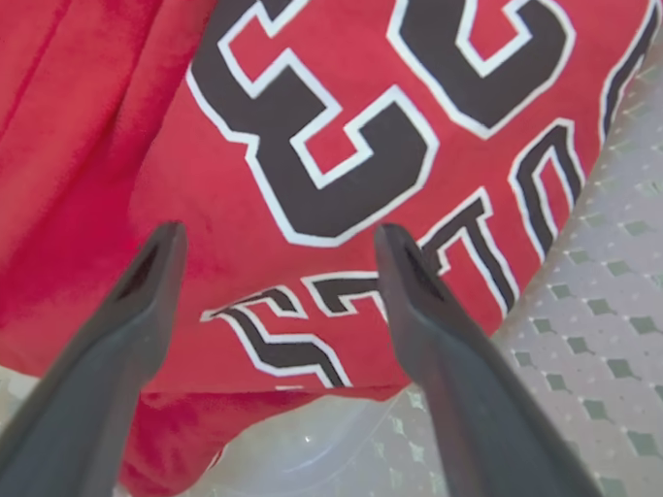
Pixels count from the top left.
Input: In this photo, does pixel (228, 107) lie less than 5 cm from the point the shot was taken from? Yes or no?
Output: No.
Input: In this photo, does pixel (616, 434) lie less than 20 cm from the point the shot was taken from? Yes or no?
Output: Yes.
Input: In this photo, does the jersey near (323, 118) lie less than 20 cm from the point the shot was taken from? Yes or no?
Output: Yes.
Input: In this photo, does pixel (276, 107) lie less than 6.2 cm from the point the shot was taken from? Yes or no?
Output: No.
